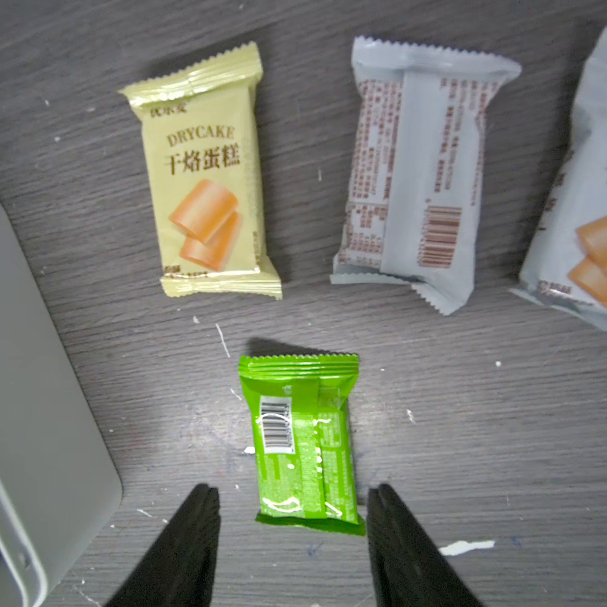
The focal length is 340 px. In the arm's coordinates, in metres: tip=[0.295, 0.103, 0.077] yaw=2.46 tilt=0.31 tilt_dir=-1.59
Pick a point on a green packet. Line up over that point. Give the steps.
Green packet: at (294, 388)
Going straight down, the gripper lands at: (330, 401)
Error right in the picture ≈ -0.017 m
Error up in the picture ≈ 0.002 m
Picture right, in the arm's axes = (cos(yaw), sin(yaw)) = (cos(2.46), sin(2.46)) = (-0.777, 0.630)
Picture up, in the arm's axes = (-sin(yaw), cos(yaw)) = (-0.630, -0.777)
Move = error right · picture right + error up · picture up = -0.017 · (-0.777, 0.630) + 0.002 · (-0.630, -0.777) = (0.012, -0.012) m
New position = tip + move = (0.295, 0.103) + (0.012, -0.012) = (0.307, 0.091) m
Length of the move = √(0.012² + (-0.012)²) = 0.017 m
Lined up to begin with (within 0.02 m)? 0.017 < 0.02, so yes
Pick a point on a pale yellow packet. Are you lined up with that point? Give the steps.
Pale yellow packet: at (193, 108)
Going straight down, the gripper lands at: (330, 401)
Error right in the picture ≈ -0.053 m
Error up in the picture ≈ 0.109 m
Picture right, in the arm's axes = (cos(yaw), sin(yaw)) = (cos(2.46), sin(2.46)) = (-0.777, 0.630)
Picture up, in the arm's axes = (-sin(yaw), cos(yaw)) = (-0.630, -0.777)
Move = error right · picture right + error up · picture up = -0.053 · (-0.777, 0.630) + 0.109 · (-0.630, -0.777) = (-0.027, -0.118) m
New position = tip + move = (0.295, 0.103) + (-0.027, -0.118) = (0.268, -0.015) m
Length of the move = √((-0.027)² + (-0.118)²) = 0.121 m
Lined up (within 0.02 m)? 0.121 ≥ 0.02, so no
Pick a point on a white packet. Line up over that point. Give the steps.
White packet: at (426, 89)
Going straight down, the gripper lands at: (330, 401)
Error right in the picture ≈ 0.031 m
Error up in the picture ≈ 0.110 m
Picture right, in the arm's axes = (cos(yaw), sin(yaw)) = (cos(2.46), sin(2.46)) = (-0.777, 0.630)
Picture up, in the arm's axes = (-sin(yaw), cos(yaw)) = (-0.630, -0.777)
Move = error right · picture right + error up · picture up = 0.031 · (-0.777, 0.630) + 0.110 · (-0.630, -0.777) = (-0.093, -0.066) m
New position = tip + move = (0.295, 0.103) + (-0.093, -0.066) = (0.202, 0.037) m
Length of the move = √((-0.093)² + (-0.066)²) = 0.114 m
Lined up to begin with (within 0.02 m)? 0.114 ≥ 0.02, so no
